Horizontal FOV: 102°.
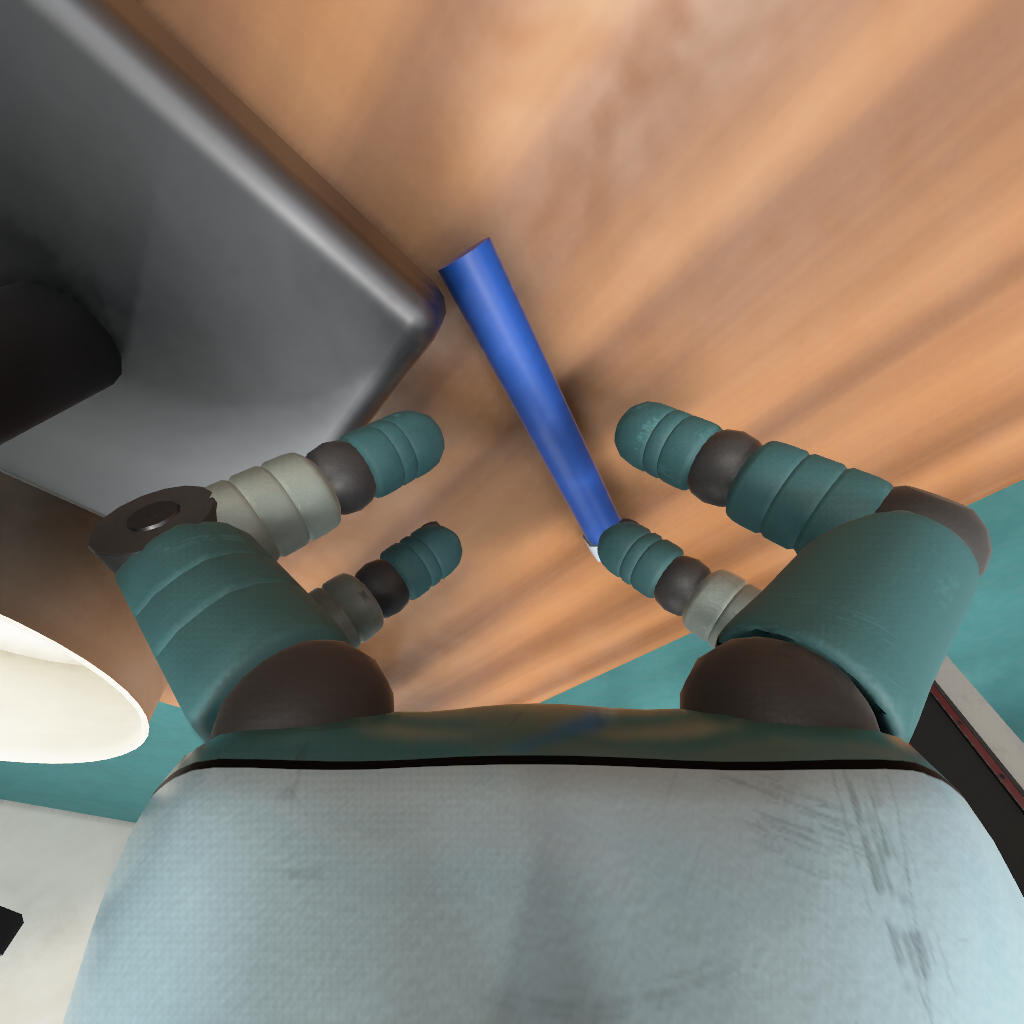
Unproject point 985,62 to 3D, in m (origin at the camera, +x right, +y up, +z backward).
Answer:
(0.104, 0.099, -0.090)

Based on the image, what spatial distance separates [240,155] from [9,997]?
18.503 ft

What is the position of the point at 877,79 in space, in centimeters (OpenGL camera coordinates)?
(8.2, 9.7, -9.2)

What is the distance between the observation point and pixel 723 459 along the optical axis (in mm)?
79

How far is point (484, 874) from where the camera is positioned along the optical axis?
0.088 ft

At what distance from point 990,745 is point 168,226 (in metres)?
0.86

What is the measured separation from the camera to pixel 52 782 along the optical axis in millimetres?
2995

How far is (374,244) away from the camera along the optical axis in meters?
0.10

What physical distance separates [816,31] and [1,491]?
28.5 cm

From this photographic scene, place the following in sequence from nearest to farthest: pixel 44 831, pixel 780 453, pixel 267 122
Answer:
pixel 780 453 → pixel 267 122 → pixel 44 831

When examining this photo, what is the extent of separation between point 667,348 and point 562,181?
0.06 metres

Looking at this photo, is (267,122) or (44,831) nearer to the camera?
(267,122)

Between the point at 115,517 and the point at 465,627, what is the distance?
0.595 feet

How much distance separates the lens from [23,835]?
3.26 meters

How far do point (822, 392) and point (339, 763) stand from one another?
0.17 metres

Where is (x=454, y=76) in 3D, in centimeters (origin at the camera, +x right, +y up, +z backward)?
(-1.3, 9.9, -9.3)

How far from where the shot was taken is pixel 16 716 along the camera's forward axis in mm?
233

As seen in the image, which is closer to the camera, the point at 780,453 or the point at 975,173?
the point at 780,453

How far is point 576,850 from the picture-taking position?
2.7cm

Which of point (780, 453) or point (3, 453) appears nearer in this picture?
point (780, 453)

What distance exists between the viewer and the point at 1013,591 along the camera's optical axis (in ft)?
4.77

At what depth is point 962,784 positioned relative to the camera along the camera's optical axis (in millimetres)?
473

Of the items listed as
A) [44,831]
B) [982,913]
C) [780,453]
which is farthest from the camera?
[44,831]
